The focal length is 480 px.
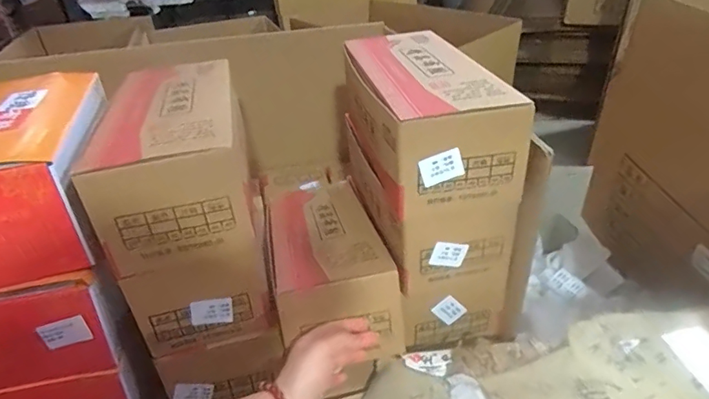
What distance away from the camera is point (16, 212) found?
1.289 feet

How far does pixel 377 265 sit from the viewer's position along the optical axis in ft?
1.744

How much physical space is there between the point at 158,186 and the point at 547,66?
2.694 m

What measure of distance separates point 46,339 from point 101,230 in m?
0.130

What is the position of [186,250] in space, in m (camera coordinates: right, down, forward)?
(-0.154, 0.046, 0.441)

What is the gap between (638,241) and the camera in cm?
113.8

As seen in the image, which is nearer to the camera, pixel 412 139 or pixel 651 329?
pixel 412 139

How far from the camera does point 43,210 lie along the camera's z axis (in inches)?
15.76

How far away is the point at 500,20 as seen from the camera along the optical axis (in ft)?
8.088

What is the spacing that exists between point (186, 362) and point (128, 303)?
0.097 meters

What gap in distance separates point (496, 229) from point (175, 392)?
1.278ft

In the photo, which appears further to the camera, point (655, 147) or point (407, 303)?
point (655, 147)

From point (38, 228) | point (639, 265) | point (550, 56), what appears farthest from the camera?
point (550, 56)

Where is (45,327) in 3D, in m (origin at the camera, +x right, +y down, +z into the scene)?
(-0.281, 0.116, 0.437)

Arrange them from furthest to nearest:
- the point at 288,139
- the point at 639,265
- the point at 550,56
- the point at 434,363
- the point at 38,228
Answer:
the point at 550,56
the point at 639,265
the point at 288,139
the point at 434,363
the point at 38,228

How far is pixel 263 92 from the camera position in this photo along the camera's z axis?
96.1 centimetres

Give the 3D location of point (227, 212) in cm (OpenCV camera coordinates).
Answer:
(-11.4, 1.1, 43.4)

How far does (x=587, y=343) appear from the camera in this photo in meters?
0.547

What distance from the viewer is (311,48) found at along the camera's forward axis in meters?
0.930

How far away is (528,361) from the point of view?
0.532 metres

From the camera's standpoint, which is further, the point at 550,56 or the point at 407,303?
the point at 550,56

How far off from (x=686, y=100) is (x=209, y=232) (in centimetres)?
106.3

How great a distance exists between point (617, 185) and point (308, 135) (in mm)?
776
